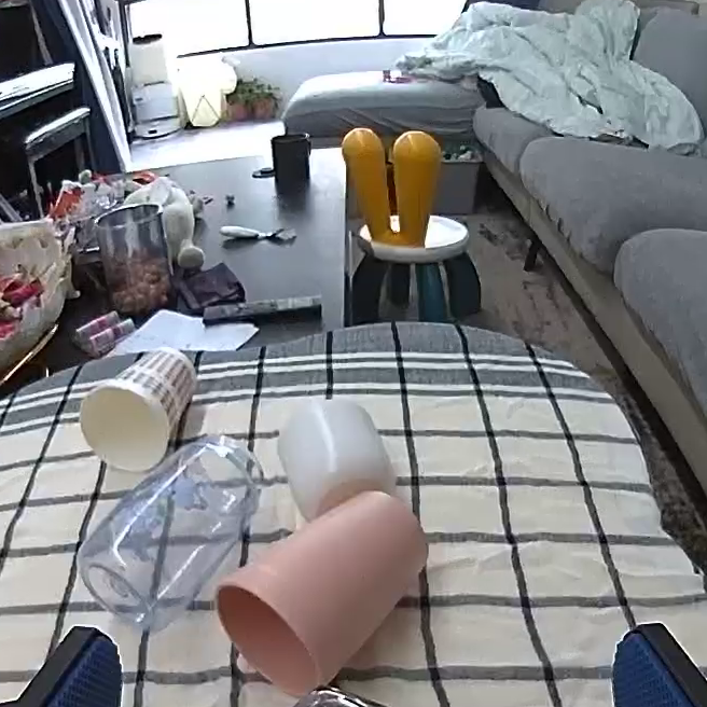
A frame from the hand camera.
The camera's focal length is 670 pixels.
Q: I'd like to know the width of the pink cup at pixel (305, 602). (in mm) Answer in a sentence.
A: The width of the pink cup at pixel (305, 602) is 65 millimeters.
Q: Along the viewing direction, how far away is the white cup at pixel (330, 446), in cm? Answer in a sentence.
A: The white cup at pixel (330, 446) has a depth from the camera of 40.5 centimeters.
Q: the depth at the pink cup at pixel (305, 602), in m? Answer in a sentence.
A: The distance between the lens and the pink cup at pixel (305, 602) is 0.303 meters.
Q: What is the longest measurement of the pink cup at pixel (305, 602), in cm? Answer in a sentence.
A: End to end, the pink cup at pixel (305, 602) spans about 11.9 centimeters.
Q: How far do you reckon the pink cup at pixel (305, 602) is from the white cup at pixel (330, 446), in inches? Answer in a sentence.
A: Measured point to point, the pink cup at pixel (305, 602) and the white cup at pixel (330, 446) are 4.9 inches apart.
